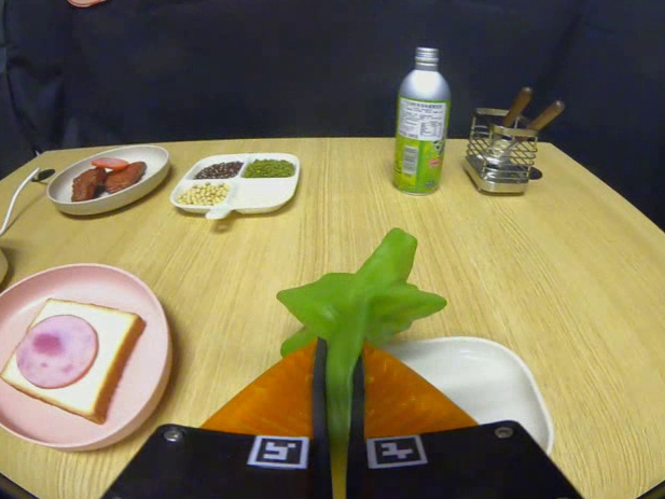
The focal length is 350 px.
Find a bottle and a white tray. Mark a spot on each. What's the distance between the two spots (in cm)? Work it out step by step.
Bottle: pixel (423, 121), depth ≈ 40.1 cm
White tray: pixel (493, 384), depth ≈ 18.0 cm
Offset across the image ≈ 24.1 cm
Depth offset = 40.1 − 18.0 = 22.1 cm
Total distance = √(offset across the image² + depth offset²) = √(24.1² + 22.1²) = 32.7 cm
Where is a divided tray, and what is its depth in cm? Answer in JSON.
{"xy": [265, 197], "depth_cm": 42.8}
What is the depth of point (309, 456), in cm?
6.1
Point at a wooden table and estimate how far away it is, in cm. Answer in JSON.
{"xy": [612, 282], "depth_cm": 27.7}
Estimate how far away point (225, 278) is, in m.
0.30
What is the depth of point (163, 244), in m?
0.35
